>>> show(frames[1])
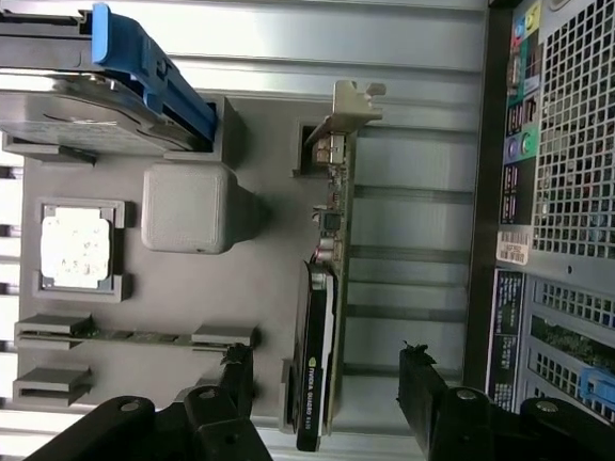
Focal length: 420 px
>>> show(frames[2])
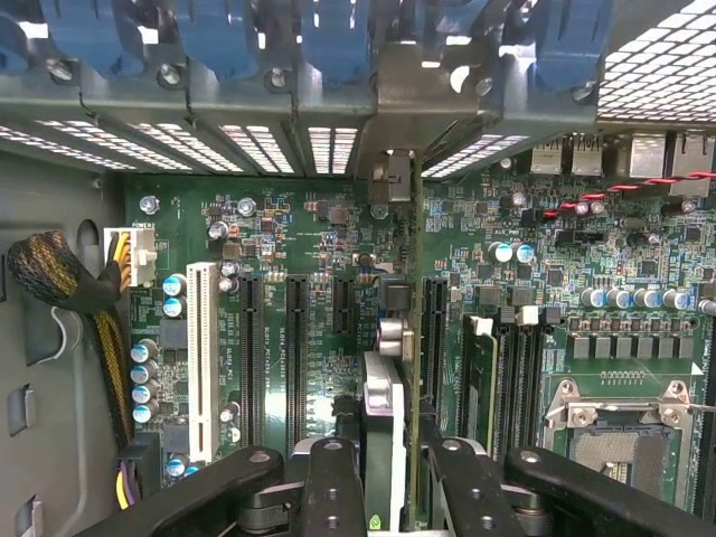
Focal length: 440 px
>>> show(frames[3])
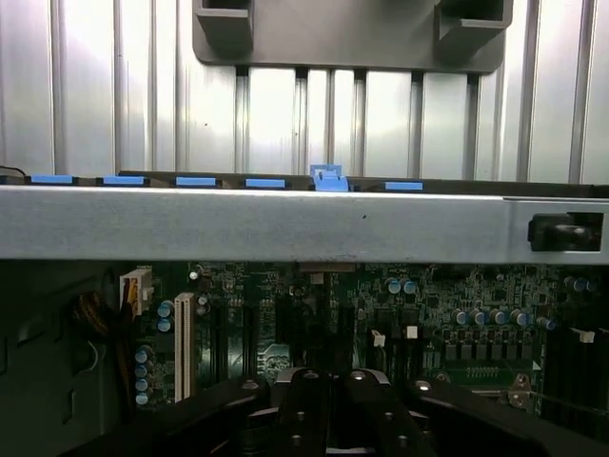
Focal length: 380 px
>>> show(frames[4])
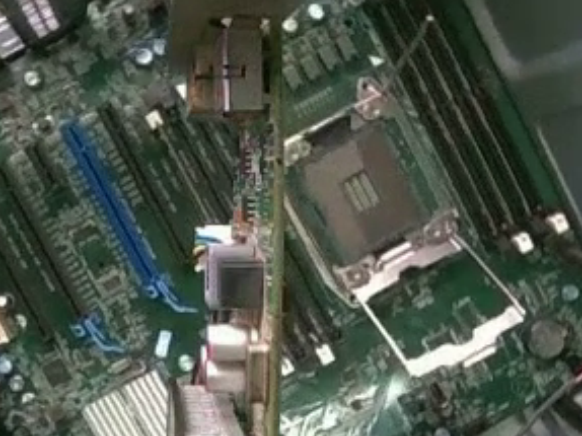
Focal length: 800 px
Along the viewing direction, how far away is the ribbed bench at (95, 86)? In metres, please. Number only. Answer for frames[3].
0.244

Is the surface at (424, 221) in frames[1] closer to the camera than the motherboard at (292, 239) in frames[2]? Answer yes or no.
No.

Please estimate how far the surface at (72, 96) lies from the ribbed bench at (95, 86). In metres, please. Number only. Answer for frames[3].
0.016

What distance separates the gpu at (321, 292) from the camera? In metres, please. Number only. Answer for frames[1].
0.200

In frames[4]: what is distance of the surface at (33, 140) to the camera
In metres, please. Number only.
0.392

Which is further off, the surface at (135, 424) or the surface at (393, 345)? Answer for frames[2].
surface at (135, 424)

